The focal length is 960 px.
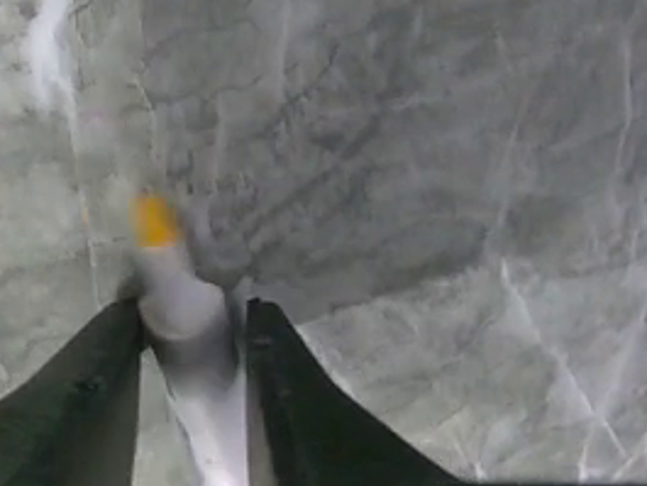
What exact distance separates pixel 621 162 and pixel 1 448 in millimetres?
100

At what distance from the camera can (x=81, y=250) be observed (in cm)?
13.9

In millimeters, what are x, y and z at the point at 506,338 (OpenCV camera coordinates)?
(30, 16, 165)

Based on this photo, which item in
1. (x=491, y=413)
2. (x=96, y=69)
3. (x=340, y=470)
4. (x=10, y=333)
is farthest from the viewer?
(x=491, y=413)

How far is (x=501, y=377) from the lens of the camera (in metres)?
0.17

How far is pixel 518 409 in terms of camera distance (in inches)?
6.96

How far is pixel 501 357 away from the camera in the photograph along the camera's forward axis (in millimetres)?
168

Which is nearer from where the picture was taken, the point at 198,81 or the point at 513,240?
the point at 198,81

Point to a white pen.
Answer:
[162, 277]

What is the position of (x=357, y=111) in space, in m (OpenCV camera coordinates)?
(0.004, -0.018, 0.134)

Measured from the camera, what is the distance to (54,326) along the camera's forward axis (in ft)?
0.48

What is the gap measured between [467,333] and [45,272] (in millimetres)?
70

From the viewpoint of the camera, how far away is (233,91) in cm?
12.8

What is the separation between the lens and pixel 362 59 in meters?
0.13

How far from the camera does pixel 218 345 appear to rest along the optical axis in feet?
0.50

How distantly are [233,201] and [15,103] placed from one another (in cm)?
3.4

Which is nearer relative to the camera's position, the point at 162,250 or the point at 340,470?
the point at 340,470

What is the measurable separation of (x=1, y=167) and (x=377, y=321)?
64 mm
